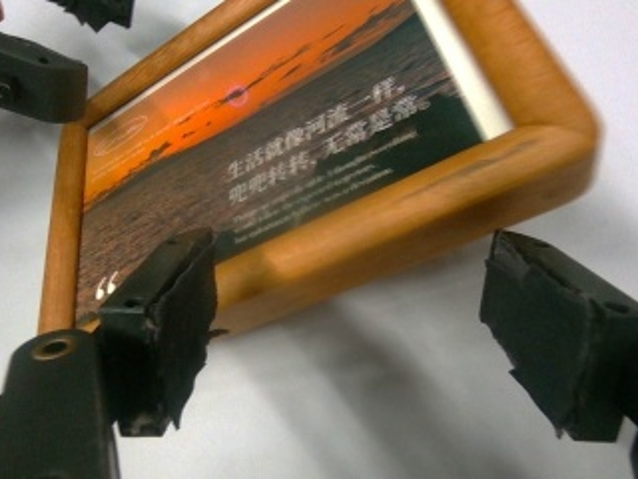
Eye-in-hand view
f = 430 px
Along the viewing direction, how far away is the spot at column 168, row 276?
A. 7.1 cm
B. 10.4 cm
A. 7.1 cm
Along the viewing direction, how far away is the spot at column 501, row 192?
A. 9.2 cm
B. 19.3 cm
A. 9.2 cm
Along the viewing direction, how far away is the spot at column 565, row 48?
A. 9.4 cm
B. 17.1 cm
B. 17.1 cm
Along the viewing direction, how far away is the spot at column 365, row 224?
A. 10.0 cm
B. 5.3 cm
A. 10.0 cm
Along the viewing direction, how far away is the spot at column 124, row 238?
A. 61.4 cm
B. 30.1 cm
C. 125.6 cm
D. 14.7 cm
D. 14.7 cm
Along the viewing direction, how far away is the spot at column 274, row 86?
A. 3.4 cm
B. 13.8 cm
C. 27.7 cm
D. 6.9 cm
B. 13.8 cm
